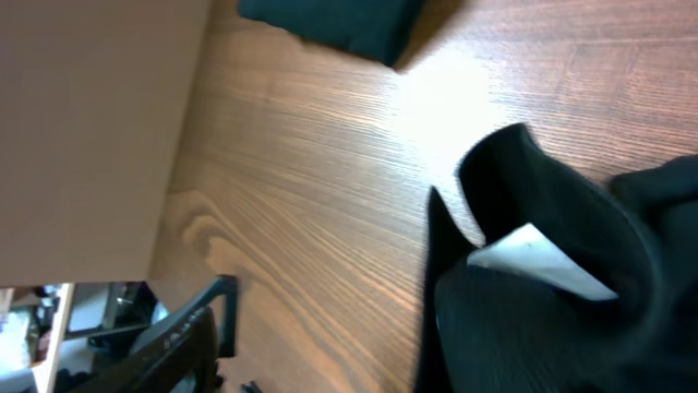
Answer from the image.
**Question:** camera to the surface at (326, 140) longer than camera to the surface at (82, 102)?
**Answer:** no

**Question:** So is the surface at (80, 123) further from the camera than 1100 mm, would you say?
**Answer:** no

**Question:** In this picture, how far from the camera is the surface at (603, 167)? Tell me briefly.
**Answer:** Close to 242 mm.

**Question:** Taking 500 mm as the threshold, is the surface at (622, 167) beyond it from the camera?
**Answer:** no

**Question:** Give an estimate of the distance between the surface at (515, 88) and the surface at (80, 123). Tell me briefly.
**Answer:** I'd say 649 mm.

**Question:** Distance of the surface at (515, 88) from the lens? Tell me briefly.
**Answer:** The depth is 286 mm.

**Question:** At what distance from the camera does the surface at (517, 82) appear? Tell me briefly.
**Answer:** Roughly 286 mm from the viewpoint.

